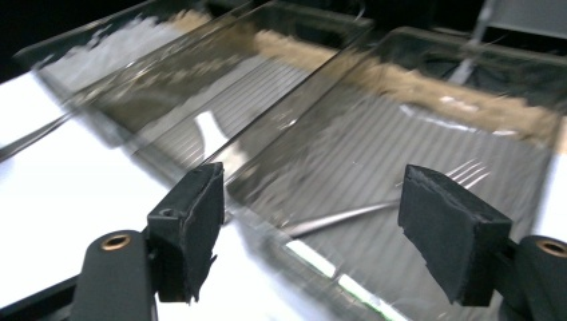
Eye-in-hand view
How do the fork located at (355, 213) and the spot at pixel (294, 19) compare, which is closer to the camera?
fork located at (355, 213)
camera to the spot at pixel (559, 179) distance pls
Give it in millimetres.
246
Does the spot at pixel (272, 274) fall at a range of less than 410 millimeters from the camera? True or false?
True
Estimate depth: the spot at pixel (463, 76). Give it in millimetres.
291
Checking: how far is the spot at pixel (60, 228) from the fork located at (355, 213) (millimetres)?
268
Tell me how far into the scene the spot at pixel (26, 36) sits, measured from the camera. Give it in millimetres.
589
